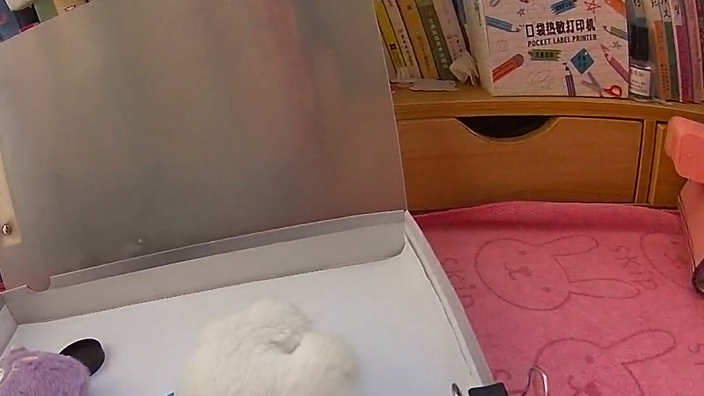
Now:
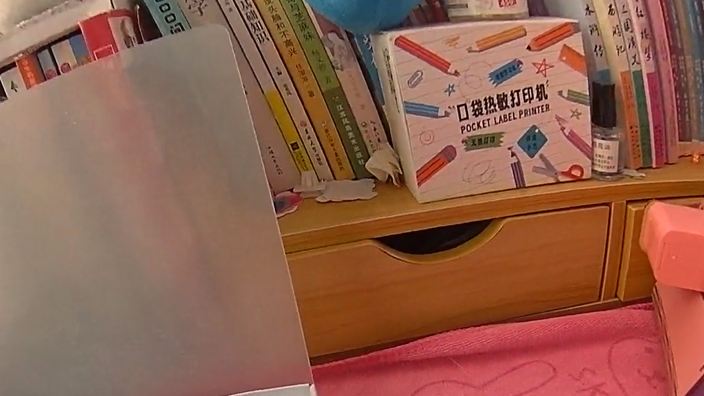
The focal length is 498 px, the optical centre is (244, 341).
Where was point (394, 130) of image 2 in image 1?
[474, 41]
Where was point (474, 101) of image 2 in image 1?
[538, 24]
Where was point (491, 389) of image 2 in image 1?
[546, 248]
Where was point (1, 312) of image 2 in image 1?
[138, 147]
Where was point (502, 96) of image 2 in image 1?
[560, 23]
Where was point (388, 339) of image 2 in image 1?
[463, 203]
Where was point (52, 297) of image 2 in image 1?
[190, 134]
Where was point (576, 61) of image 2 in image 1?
[618, 5]
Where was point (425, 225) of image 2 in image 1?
[497, 112]
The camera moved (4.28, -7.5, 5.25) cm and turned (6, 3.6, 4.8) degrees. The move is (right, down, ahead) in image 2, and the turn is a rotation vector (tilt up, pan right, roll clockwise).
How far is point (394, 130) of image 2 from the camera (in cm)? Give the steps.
Match in image 1: (474, 41)
Lens distortion: too large to triangulate
Depth ~ 26.6 cm
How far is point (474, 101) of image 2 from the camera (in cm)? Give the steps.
Match in image 1: (538, 24)
Lens distortion: too large to triangulate
Depth ~ 21.9 cm
